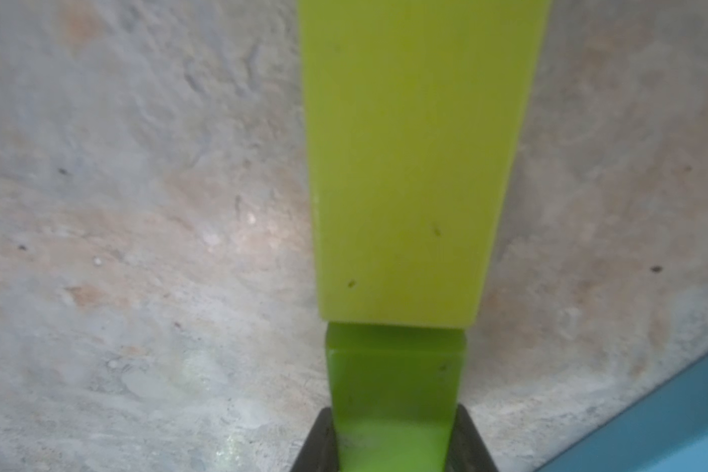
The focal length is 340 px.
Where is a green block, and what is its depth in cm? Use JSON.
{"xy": [392, 367], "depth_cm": 6.8}
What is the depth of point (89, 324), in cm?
9.0
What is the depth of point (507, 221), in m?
0.071
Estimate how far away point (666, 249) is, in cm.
7.3
